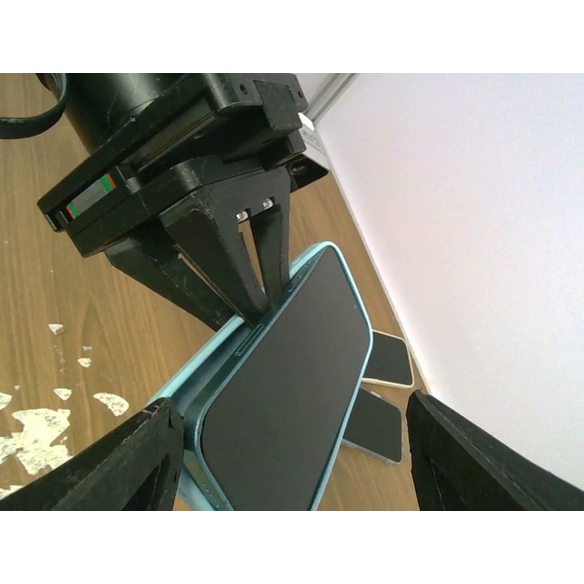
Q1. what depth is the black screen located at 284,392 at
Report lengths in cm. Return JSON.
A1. {"value_cm": 13.3}

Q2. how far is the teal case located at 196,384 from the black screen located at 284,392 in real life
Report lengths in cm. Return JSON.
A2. {"value_cm": 3.5}

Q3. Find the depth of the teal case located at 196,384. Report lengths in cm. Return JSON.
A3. {"value_cm": 11.3}

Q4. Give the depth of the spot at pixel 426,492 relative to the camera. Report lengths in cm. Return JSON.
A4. {"value_cm": 8.2}

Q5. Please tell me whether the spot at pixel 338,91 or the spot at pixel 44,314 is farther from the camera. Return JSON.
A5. {"value": "spot at pixel 338,91"}

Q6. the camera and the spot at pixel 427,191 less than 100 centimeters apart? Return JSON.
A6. {"value": true}

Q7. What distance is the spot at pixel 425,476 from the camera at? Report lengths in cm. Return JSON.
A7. {"value_cm": 8.3}

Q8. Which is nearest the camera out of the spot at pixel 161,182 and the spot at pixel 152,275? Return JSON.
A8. {"value": "spot at pixel 161,182"}

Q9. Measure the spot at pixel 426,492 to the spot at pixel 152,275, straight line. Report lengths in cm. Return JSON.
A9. {"value_cm": 11.5}

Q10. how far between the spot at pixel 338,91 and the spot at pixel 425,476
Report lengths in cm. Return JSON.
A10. {"value_cm": 71.6}

